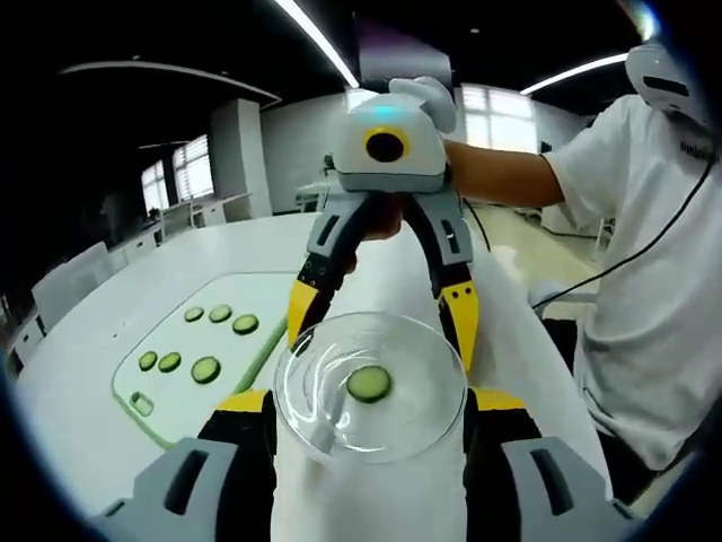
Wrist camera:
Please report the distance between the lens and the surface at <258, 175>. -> 389.2 cm
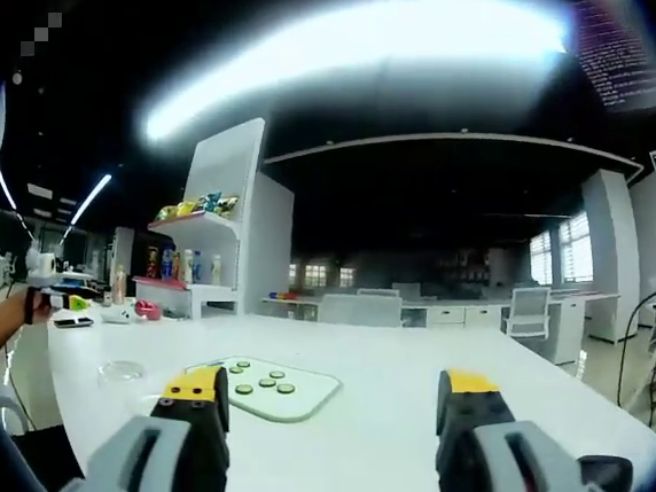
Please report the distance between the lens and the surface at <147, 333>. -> 59.9 cm
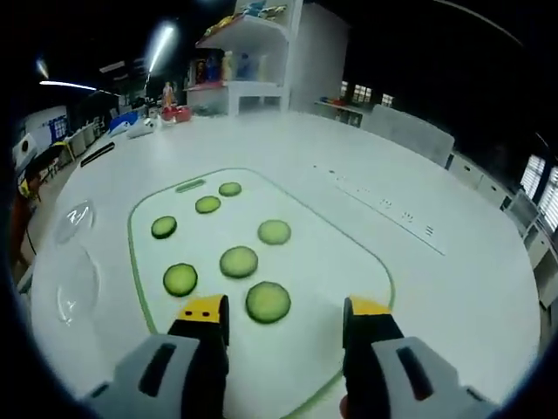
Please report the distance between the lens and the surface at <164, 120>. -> 55.1 cm
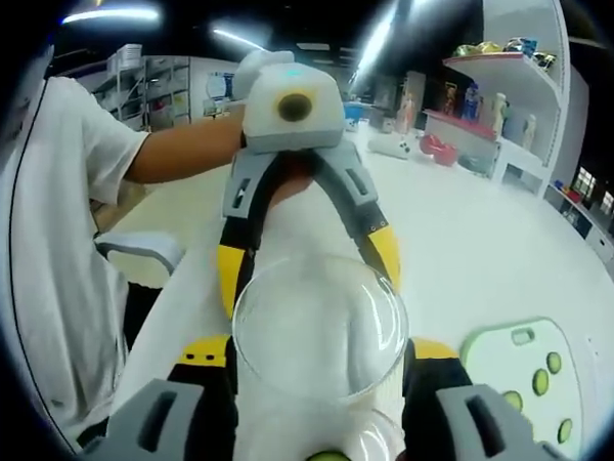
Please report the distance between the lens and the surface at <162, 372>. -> 11.2 cm
